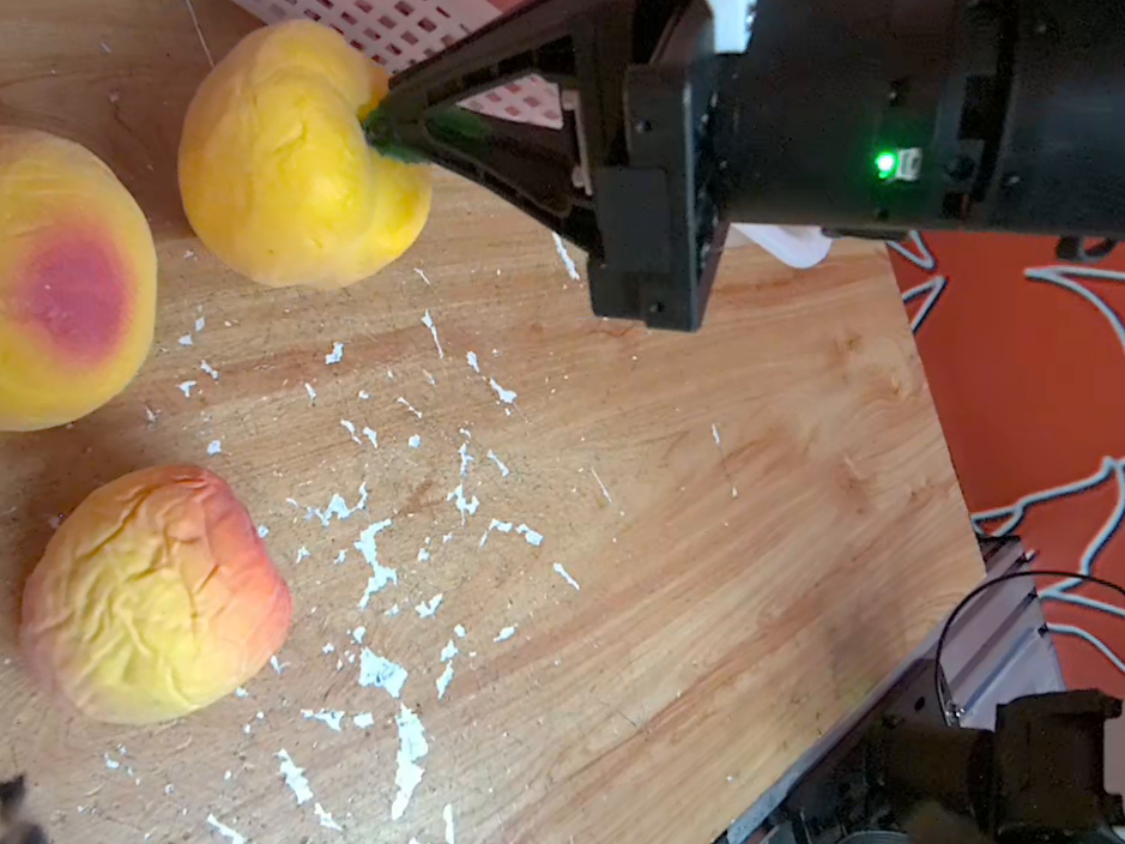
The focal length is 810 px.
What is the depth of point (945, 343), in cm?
71.7
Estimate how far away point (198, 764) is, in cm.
27.3
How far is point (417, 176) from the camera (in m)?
0.277
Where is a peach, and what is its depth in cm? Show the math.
Pixel: (158, 598)
Edges: (87, 495), (198, 707)
Apparent size = sqrt((198 - 87)^2 + (707 - 495)^2) = 239 px
Actual size: about 6.4 cm
Distance from the camera = focal length * actual size / apparent size = 810 * 6.4 / 239 = 21.7 cm
